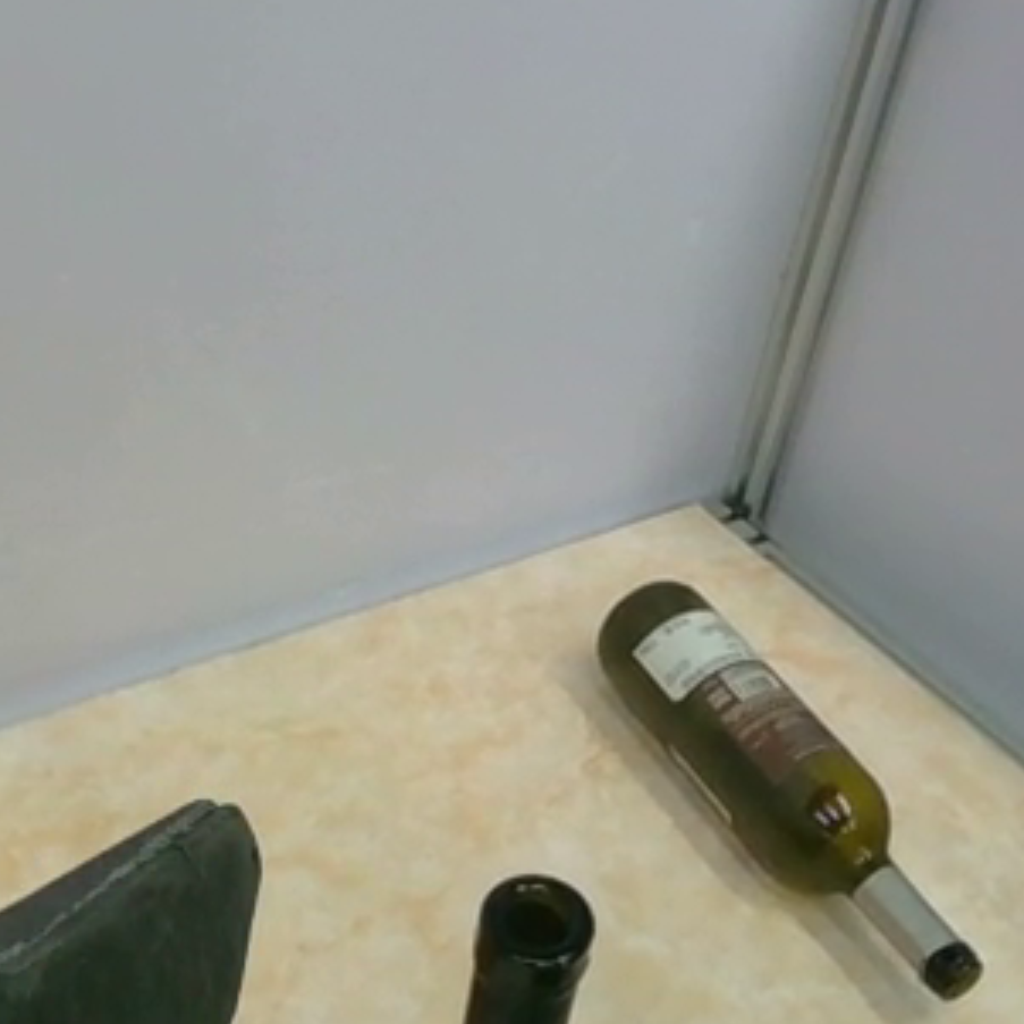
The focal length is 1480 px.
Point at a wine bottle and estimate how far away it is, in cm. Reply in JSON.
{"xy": [780, 777], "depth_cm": 77.4}
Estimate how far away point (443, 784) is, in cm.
80.7
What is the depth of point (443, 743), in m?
0.832
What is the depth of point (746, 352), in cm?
104.3
